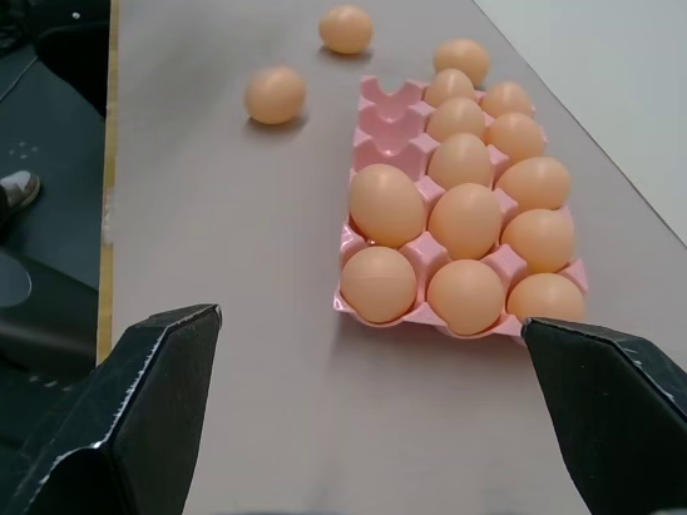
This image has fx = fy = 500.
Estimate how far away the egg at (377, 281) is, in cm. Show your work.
Physical size: about 3.8 cm
Endpoints: (354, 256), (405, 311)
Size in the image = sqrt((405 - 354)^2 + (311 - 256)^2) = 75 px
Depth = focal length * physical size / size in the image = 500 * 3.8 / 75 = 25.3 cm
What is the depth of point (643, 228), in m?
0.35
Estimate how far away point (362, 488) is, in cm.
21.5
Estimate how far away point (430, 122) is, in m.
0.34
